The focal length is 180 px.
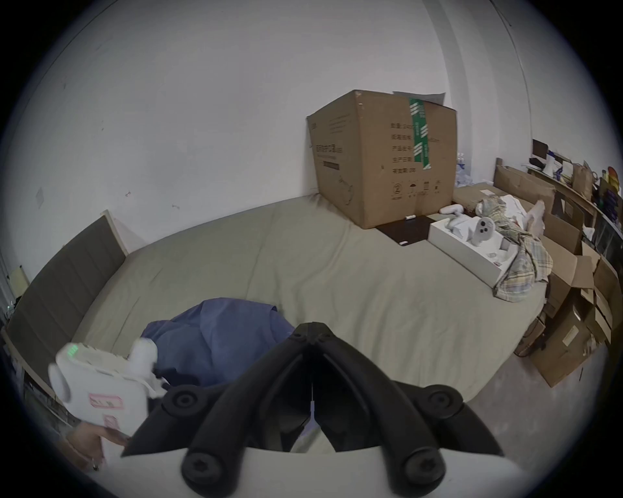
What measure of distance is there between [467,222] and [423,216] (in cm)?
26.5

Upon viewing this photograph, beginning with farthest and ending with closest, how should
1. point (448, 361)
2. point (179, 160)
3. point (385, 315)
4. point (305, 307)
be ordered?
point (179, 160) → point (305, 307) → point (385, 315) → point (448, 361)

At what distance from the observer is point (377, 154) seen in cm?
53.2

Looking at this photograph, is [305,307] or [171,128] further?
[171,128]

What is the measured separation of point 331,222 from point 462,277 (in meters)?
0.519

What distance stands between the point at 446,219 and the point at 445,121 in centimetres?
43.0

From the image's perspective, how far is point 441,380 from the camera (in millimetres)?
206

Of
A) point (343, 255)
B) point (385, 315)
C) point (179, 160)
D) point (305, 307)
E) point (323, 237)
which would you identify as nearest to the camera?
point (385, 315)

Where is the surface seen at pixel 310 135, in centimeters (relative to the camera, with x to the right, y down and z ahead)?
(-0.5, -68.2, 96.9)

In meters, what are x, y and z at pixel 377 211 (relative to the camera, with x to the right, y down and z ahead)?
(0.246, -0.139, 0.646)

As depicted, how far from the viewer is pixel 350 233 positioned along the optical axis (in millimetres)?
649

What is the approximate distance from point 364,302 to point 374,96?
1.990 feet

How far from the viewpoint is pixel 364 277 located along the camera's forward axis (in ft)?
1.490

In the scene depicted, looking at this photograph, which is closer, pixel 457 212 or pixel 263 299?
pixel 263 299

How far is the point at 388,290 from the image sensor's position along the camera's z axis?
0.405m

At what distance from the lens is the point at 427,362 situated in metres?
0.243

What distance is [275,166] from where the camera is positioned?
101.7 centimetres

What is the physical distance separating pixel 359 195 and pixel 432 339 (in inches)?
20.39

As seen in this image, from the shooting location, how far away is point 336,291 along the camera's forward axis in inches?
16.78

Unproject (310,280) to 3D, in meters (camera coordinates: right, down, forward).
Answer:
(-0.004, 0.080, 0.470)

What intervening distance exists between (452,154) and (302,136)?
81.7 centimetres

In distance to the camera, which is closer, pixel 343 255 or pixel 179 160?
pixel 343 255

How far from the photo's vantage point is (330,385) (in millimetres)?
73
